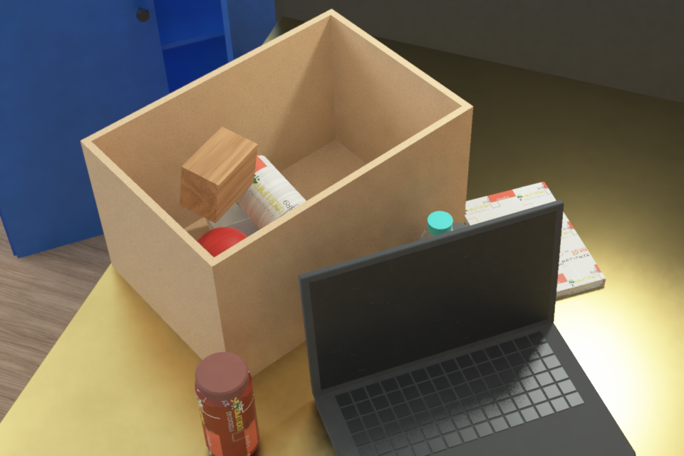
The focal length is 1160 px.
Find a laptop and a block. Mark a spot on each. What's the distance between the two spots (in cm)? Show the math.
Laptop: pixel (453, 348), depth ≈ 137.0 cm
Block: pixel (218, 174), depth ≈ 133.1 cm
Gap across the image ≈ 34.2 cm
Depth gap = 137.0 - 133.1 = 3.9 cm
Total distance = sqrt(gap across the image^2 + depth gap^2) = sqrt(34.2^2 + 3.9^2) = 34.4 cm
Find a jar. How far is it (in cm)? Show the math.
Location: (226, 405)
Edges: (199, 409), (255, 401)
Apparent size = sqrt((255 - 199)^2 + (409 - 401)^2) = 57 px
Actual size ≈ 6.0 cm
Distance from the camera = focal length * actual size / apparent size = 1160 * 6.0 / 57 = 122.1 cm
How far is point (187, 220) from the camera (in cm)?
153.5
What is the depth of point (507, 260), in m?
1.308
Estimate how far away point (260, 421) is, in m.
1.331
